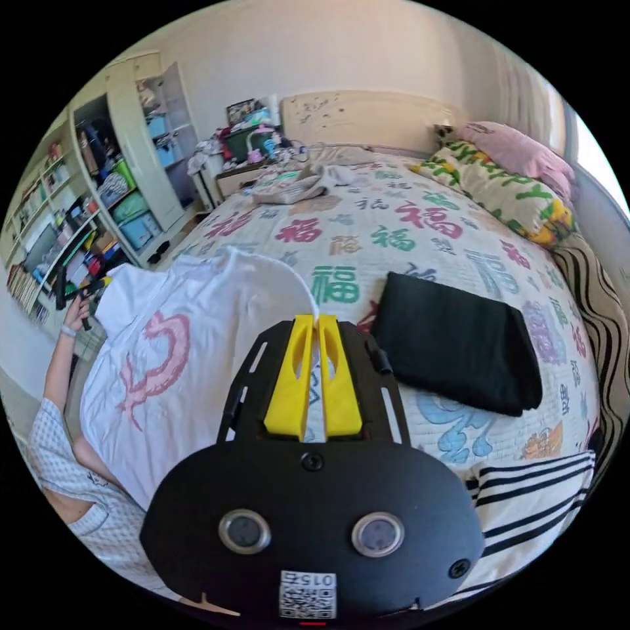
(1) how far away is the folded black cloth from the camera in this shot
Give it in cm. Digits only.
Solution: 19.7
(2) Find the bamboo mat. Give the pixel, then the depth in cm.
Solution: not found
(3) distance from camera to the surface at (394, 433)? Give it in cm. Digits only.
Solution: 5.8
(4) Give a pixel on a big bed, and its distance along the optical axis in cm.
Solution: (459, 216), 42.3 cm
